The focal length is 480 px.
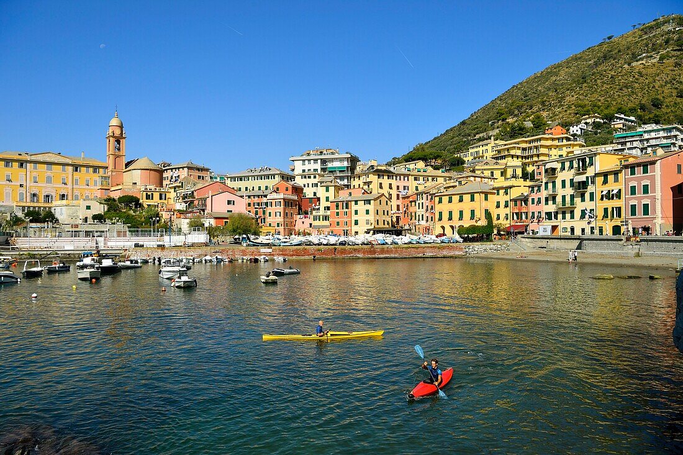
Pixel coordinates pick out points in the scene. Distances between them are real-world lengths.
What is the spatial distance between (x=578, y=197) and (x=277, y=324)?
209 feet

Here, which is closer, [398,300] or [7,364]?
[7,364]

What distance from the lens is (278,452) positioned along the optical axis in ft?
45.2

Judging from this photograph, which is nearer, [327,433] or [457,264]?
[327,433]

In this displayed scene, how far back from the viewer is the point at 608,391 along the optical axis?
57.8ft

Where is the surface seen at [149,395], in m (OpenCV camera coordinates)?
(-7.15, 6.26, 17.88)

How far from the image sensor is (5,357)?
2300cm

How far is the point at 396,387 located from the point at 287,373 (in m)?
4.72

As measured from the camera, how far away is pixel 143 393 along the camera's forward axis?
59.3 feet

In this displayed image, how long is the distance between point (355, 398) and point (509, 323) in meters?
15.2

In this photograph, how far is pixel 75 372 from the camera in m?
20.6

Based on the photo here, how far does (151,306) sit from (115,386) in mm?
18785

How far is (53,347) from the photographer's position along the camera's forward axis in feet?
81.3

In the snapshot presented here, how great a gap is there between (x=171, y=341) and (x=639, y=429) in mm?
21483

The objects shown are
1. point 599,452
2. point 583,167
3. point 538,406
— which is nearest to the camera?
point 599,452

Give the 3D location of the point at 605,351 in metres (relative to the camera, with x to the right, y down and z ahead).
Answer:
(12.47, 5.86, 22.67)

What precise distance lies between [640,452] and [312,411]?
31.9 ft

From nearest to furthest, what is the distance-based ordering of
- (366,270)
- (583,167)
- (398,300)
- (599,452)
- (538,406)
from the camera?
(599,452) < (538,406) < (398,300) < (366,270) < (583,167)

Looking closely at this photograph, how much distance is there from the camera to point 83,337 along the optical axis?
88.4 feet

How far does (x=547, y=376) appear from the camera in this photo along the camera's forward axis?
19.4 m

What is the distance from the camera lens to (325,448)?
13906 millimetres

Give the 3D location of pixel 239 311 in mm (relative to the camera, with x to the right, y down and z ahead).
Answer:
(-7296, 6024, 34531)
